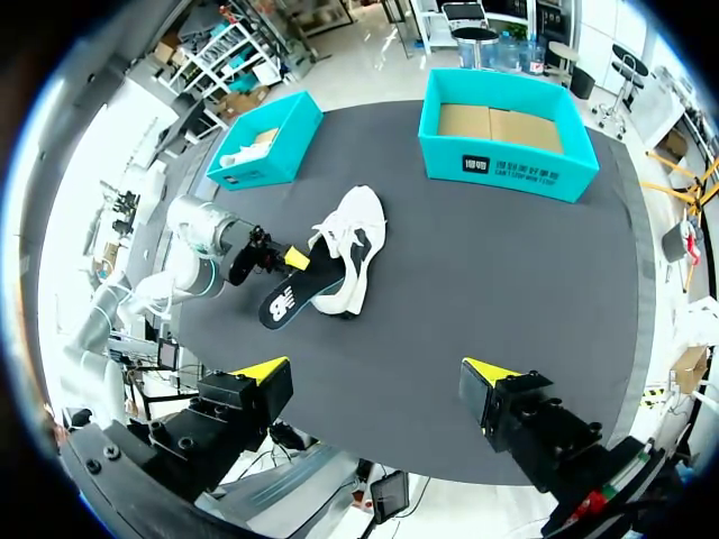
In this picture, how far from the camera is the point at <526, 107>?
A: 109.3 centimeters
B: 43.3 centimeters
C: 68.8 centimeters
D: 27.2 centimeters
B: 43.3 centimeters
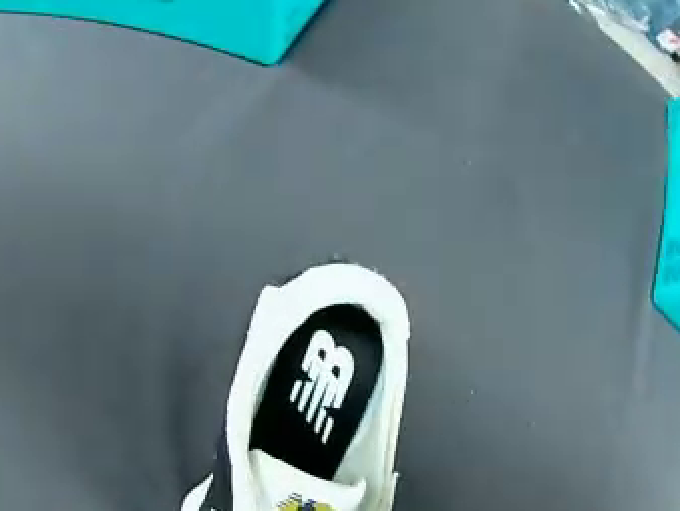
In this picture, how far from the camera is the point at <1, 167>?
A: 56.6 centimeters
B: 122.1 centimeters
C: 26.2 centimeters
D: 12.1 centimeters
C: 26.2 centimeters
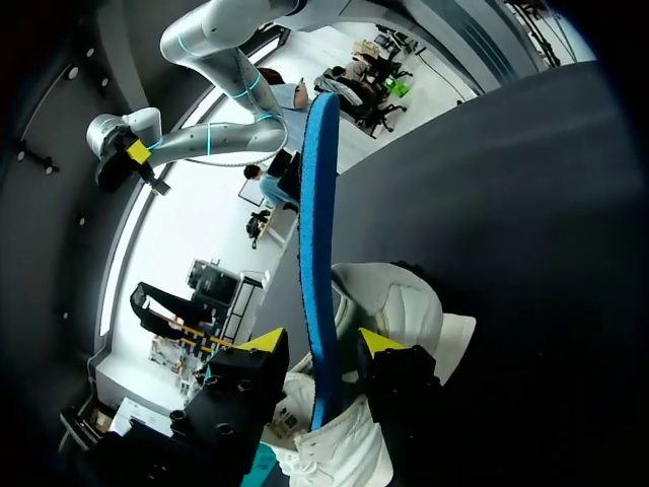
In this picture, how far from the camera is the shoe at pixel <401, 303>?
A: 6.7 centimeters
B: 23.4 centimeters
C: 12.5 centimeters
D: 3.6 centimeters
C: 12.5 centimeters
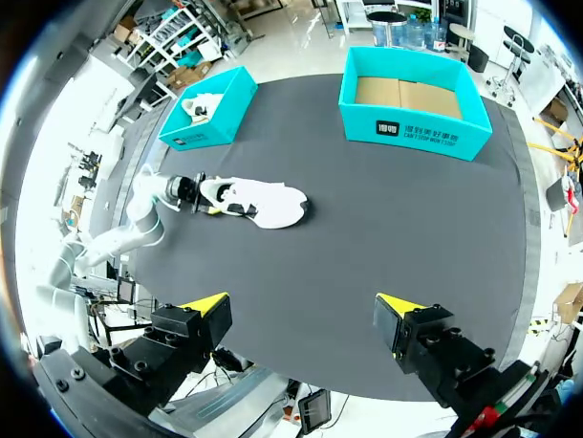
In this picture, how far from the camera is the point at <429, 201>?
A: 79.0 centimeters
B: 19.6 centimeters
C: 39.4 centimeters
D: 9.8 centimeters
C: 39.4 centimeters
